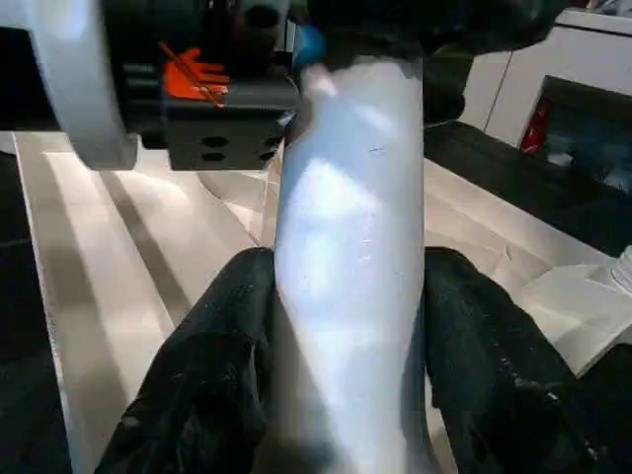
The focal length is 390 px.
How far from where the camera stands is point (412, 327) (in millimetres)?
87

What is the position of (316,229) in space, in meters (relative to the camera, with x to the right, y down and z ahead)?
(0.000, -0.002, 0.091)

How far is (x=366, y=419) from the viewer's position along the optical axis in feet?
0.26

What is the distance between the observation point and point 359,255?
0.09 metres

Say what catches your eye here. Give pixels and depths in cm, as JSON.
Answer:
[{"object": "tube", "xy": [351, 257], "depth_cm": 8.7}]

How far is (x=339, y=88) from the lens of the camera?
10.0 centimetres

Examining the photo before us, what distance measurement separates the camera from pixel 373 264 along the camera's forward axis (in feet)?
0.29

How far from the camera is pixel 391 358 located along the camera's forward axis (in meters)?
0.08

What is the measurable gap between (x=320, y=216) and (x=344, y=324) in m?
0.03

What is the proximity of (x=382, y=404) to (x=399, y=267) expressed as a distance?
0.097 feet

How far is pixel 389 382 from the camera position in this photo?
8.1 cm

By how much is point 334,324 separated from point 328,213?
0.084ft

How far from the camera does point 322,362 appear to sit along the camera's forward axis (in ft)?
0.27

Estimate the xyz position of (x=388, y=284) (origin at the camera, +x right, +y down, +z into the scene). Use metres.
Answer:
(0.016, 0.010, 0.087)

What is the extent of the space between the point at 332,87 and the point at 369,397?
7.5 cm
